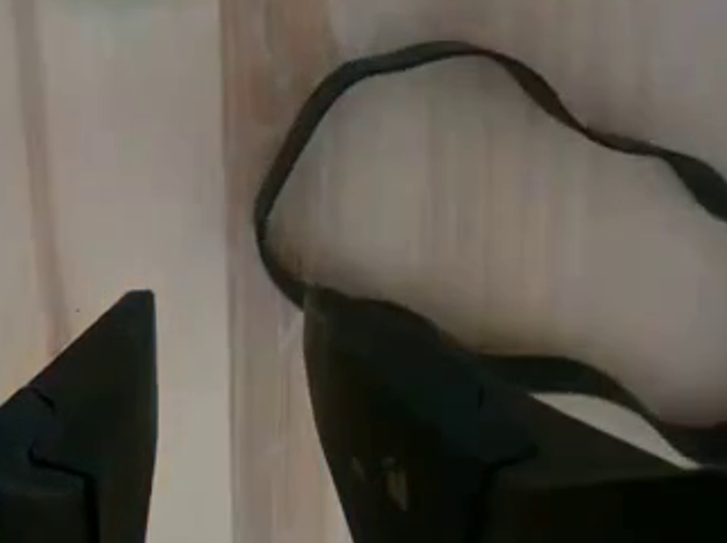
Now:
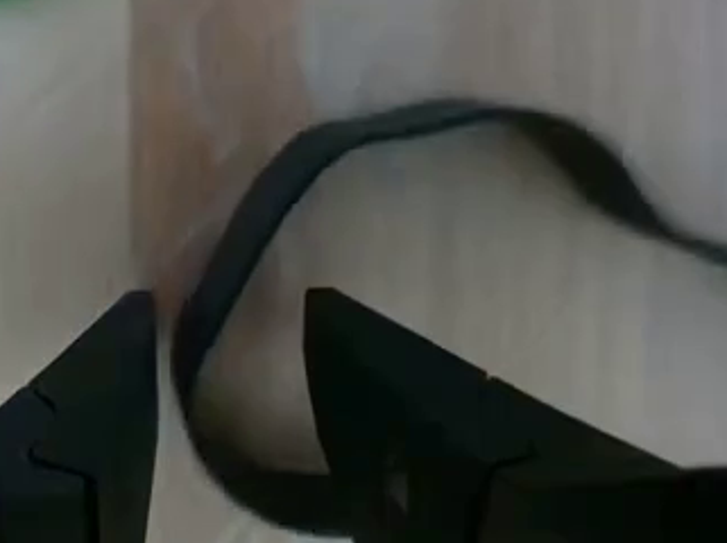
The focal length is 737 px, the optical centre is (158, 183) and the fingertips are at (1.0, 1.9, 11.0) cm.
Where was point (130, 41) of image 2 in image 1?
[220, 18]
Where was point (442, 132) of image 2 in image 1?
[425, 64]
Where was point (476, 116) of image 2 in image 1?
[445, 55]
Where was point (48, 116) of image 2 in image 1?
[170, 68]
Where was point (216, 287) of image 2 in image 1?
[276, 173]
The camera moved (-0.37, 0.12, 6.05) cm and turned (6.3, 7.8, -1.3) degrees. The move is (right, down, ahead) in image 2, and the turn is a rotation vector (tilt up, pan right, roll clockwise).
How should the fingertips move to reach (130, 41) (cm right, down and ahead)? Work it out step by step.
Same point in image 1: (220, 18)
Lens distortion: small
With the camera's turn undone = (220, 18) rotated by (-6.3, -7.8, 1.3) degrees = (122, 102)
Disparity in y = 102 − 41 = 61 px
Pixels from centre = 102 − 183 = -81 px
Depth = (focal length × move down − pixels from centre × move ahead) / disparity = (737 × 0.12 − (-81) × 6.05) / 61 = (88.44 − (-490.05)) / 61 = 578.49 / 61 = 9.5 cm
Right of the camera = (x − centre x) × depth / focal length = (130 − 158) × 9.5 / 737 = -0.4 cm
Down from the camera = (y − centre y) × depth / focal length = (41 − 183) × 9.5 / 737 = -1.8 cm
From the fingertips = (right, down, depth) − fingertips = (-0.4, -1.8, 9.5) − (1.0, 1.9, 11.0) = (-1.4, -3.7, -1.5) cm
Between the fingers? no
